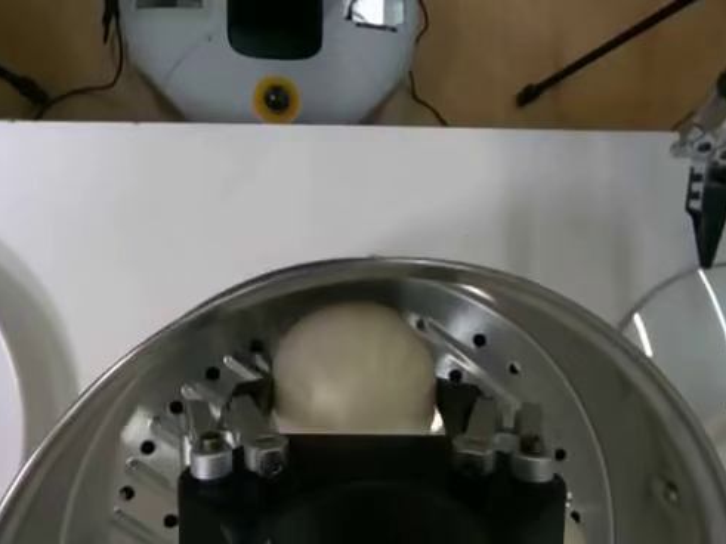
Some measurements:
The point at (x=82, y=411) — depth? 15.4 centimetres
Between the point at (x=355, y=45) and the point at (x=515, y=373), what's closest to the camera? the point at (x=515, y=373)
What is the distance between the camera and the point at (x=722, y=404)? 45.9 centimetres
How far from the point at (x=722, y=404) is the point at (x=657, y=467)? 29.8 centimetres
